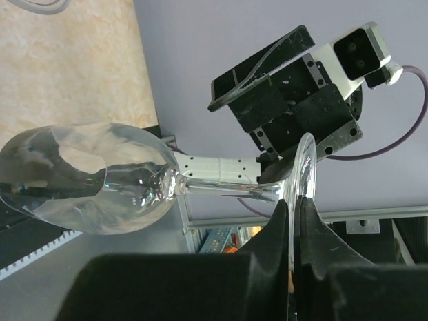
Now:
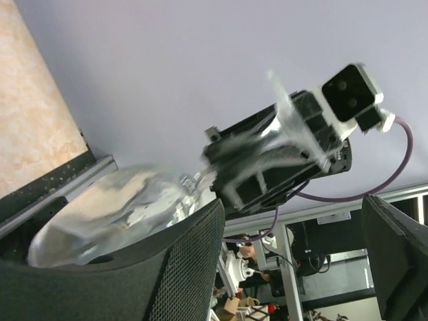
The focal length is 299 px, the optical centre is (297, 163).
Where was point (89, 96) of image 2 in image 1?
[168, 82]
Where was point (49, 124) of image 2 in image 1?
[136, 95]
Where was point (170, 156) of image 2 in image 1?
[223, 143]
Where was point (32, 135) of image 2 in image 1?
[123, 99]
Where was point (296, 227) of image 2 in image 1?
hidden
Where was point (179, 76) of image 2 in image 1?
hidden
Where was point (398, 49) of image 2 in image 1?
out of view
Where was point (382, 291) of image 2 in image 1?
on the gripper
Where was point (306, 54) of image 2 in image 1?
hidden
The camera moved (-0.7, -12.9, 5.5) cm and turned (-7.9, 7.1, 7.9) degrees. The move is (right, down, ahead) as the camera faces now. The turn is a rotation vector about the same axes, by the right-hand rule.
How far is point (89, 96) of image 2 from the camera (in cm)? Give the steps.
Match in image 1: (168, 82)
Lens distortion: small
With the camera's turn undone = (168, 82) rotated by (7.9, -7.1, -7.9) degrees = (99, 52)
Disparity in y = 52 - 96 = -44 px
Pixels from centre = 52 - 163 = -111 px
Depth = (focal length · move down - pixels from centre · move ahead) / disparity = (299 · (-12.9) - (-111) · 5.5) / (-44) = (-3857.1 - (-610.5)) / (-44) = -3246.6 / (-44) = 73.8 cm
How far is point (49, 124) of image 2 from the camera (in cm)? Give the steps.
Match in image 1: (136, 95)
Lens distortion: small
With the camera's turn undone = (136, 95) rotated by (7.9, -7.1, -7.9) degrees = (65, 71)
Disparity in y = 71 - 124 = -53 px
Pixels from centre = 71 - 163 = -92 px
Depth = (focal length · move down - pixels from centre · move ahead) / disparity = (299 · (-12.9) - (-92) · 5.5) / (-53) = (-3857.1 - (-506)) / (-53) = -3351.1 / (-53) = 63.2 cm
